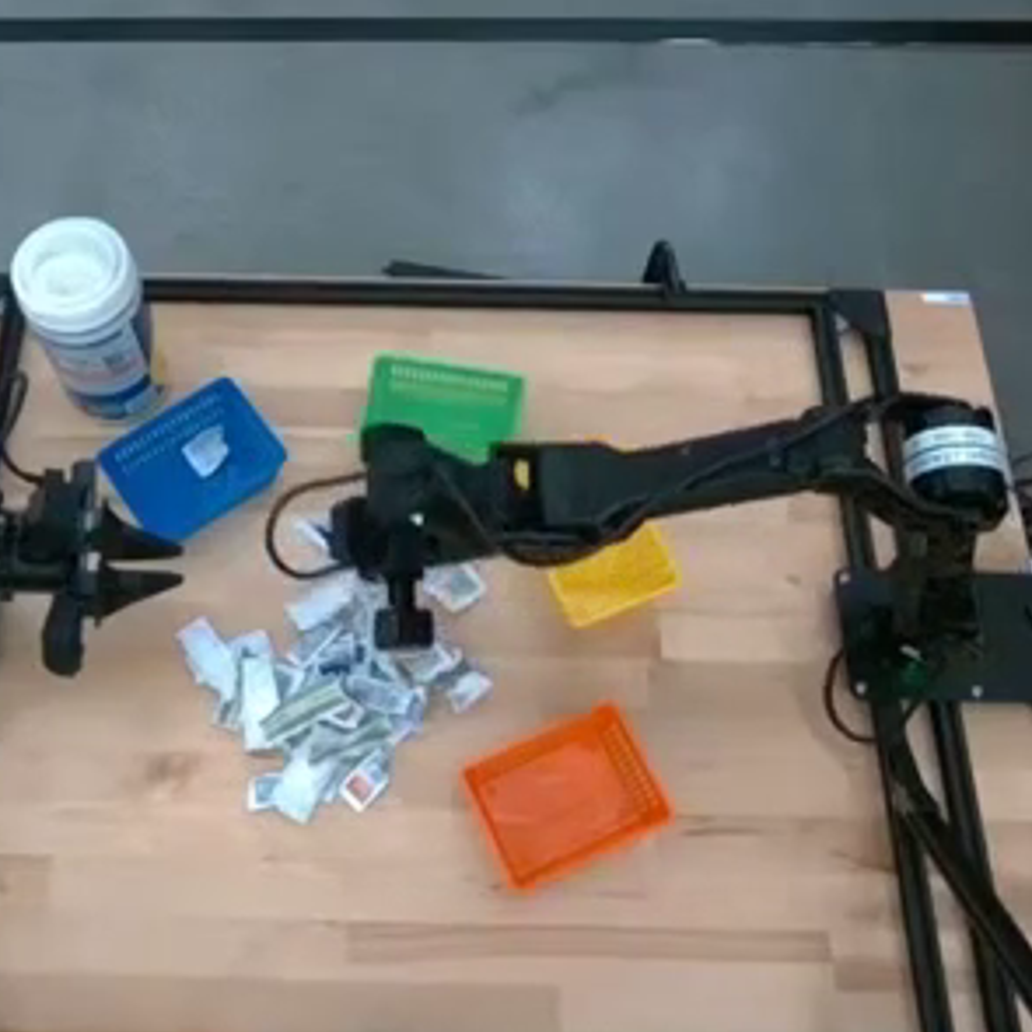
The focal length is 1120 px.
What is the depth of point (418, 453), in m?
0.789
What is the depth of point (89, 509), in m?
0.950
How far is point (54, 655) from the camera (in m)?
0.864
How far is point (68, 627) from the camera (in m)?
0.851
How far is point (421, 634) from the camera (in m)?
0.903
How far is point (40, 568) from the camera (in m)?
0.880
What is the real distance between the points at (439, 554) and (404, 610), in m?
0.061
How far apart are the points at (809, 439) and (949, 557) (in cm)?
19.4
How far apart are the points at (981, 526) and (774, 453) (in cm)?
13.6
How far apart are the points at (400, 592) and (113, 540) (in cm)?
24.7
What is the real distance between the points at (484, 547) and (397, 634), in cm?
10.9
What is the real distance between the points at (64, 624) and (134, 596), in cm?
8.4
